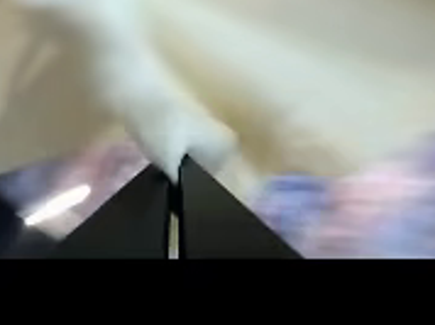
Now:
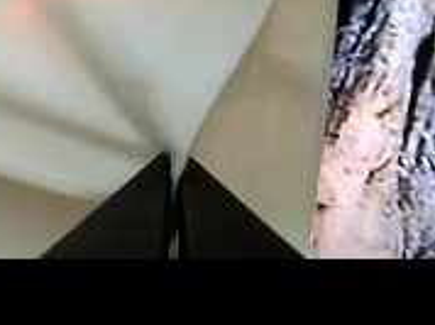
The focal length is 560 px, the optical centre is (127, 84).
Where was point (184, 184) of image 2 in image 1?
on the gripper
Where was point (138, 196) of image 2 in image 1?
on the gripper
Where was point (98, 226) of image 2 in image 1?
on the gripper
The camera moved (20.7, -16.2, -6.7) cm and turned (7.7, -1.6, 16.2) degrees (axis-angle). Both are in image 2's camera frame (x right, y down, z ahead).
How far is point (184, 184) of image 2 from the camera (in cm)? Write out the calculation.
Same point in image 1: it moves with the camera, so can't triangulate
Depth by eye ≈ 14.1 cm
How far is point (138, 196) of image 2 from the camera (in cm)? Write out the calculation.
Same point in image 1: it moves with the camera, so can't triangulate
Depth by eye ≈ 13.1 cm
